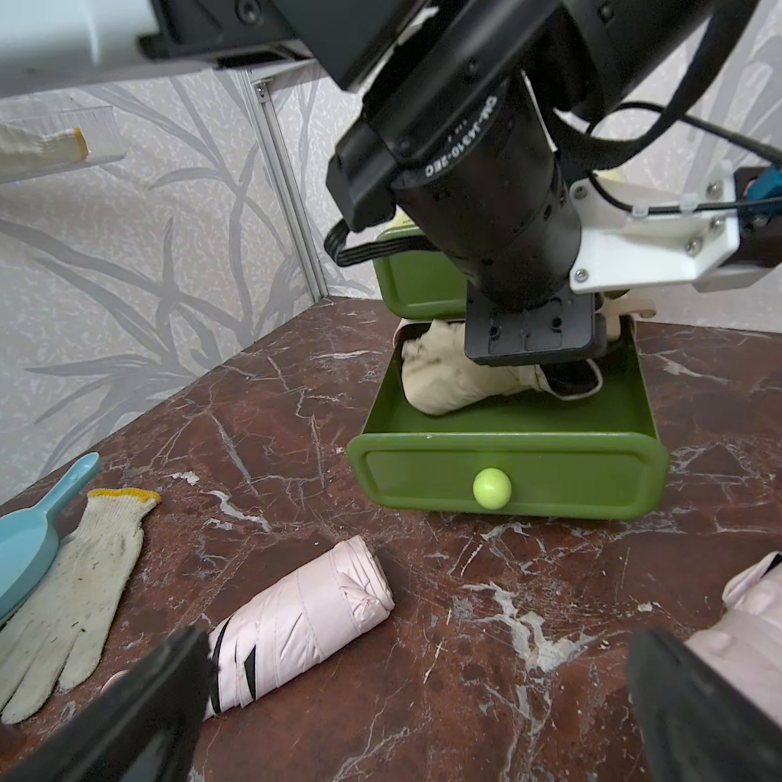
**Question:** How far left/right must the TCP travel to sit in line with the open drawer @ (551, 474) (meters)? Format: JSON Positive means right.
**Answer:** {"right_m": 0.081}

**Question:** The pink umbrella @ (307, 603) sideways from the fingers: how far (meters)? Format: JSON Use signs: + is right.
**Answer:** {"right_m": -0.079}

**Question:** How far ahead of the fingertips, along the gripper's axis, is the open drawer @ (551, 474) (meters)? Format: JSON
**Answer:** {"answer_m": 0.162}

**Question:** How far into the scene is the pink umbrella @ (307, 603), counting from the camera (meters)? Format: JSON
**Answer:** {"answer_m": 0.306}

